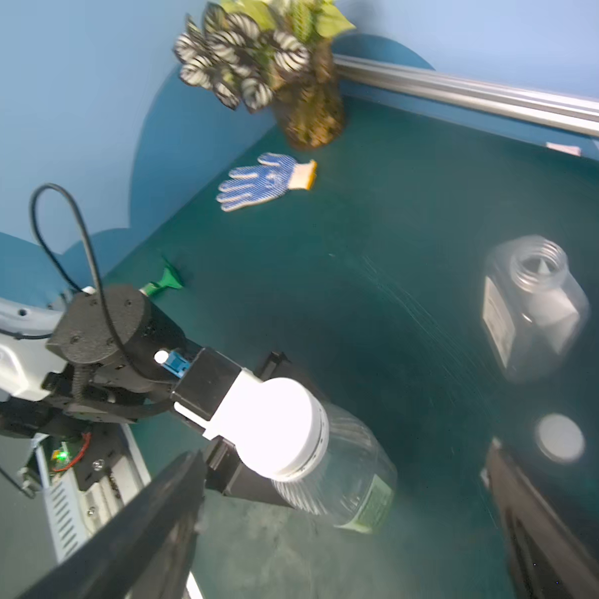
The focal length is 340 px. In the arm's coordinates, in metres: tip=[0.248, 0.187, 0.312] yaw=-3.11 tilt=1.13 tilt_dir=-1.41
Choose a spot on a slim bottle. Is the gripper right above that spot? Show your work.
Slim bottle: at (354, 487)
Where the gripper would land: (427, 530)
Gap right in the picture ≈ -0.026 m
Gap up in the picture ≈ 0.011 m
Picture right, in the arm's axes = (cos(yaw), sin(yaw)) = (cos(-3.11), sin(-3.11)) = (-1.000, -0.032)
Picture up, in the arm's axes = (-sin(yaw), cos(yaw)) = (0.032, -1.000)
Move = gap right · picture right + gap up · picture up = -0.026 · (-1.000, -0.032) + 0.011 · (0.032, -1.000) = (0.026, -0.010) m
Goal = tip + move = (0.248, 0.187) + (0.026, -0.010) = (0.274, 0.177) m
Distance to move = √(0.026² + (-0.010)²) = 0.028 m
Lined up (within 0.02 m)? 0.028 ≥ 0.02, so no
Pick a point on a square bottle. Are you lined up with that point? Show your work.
Square bottle: at (533, 306)
Where the gripper would land: (427, 530)
Gap right in the picture ≈ 0.110 m
Gap up in the picture ≈ 0.133 m
Picture right, in the arm's axes = (cos(yaw), sin(yaw)) = (cos(-3.11), sin(-3.11)) = (-1.000, -0.032)
Picture up, in the arm's axes = (-sin(yaw), cos(yaw)) = (0.032, -1.000)
Move = gap right · picture right + gap up · picture up = 0.110 · (-1.000, -0.032) + 0.133 · (0.032, -1.000) = (-0.106, -0.137) m
Goal = tip + move = (0.248, 0.187) + (-0.106, -0.137) = (0.142, 0.050) m
Distance to move = √((-0.106)² + (-0.137)²) = 0.173 m
Lined up (within 0.02 m)? 0.173 ≥ 0.02, so no
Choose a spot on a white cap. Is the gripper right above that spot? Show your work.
White cap: at (281, 431)
Where the gripper would land: (427, 530)
Gap right in the picture ≈ -0.043 m
Gap up in the picture ≈ 0.023 m
Picture right, in the arm's axes = (cos(yaw), sin(yaw)) = (cos(-3.11), sin(-3.11)) = (-1.000, -0.032)
Picture up, in the arm's axes = (-sin(yaw), cos(yaw)) = (0.032, -1.000)
Move = gap right · picture right + gap up · picture up = -0.043 · (-1.000, -0.032) + 0.023 · (0.032, -1.000) = (0.044, -0.022) m
Goal = tip + move = (0.248, 0.187) + (0.044, -0.022) = (0.292, 0.165) m
Distance to move = √(0.044² + (-0.022)²) = 0.049 m
Lined up (within 0.02 m)? 0.049 ≥ 0.02, so no
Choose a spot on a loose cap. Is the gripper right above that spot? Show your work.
Loose cap: at (560, 438)
Where the gripper would land: (427, 530)
Gap right in the picture ≈ 0.137 m
Gap up in the picture ≈ 0.069 m
Picture right, in the arm's axes = (cos(yaw), sin(yaw)) = (cos(-3.11), sin(-3.11)) = (-1.000, -0.032)
Picture up, in the arm's axes = (-sin(yaw), cos(yaw)) = (0.032, -1.000)
Move = gap right · picture right + gap up · picture up = 0.137 · (-1.000, -0.032) + 0.069 · (0.032, -1.000) = (-0.135, -0.073) m
Goal = tip + move = (0.248, 0.187) + (-0.135, -0.073) = (0.113, 0.114) m
Distance to move = √((-0.135)² + (-0.073)²) = 0.153 m
Lined up (within 0.02 m)? 0.153 ≥ 0.02, so no
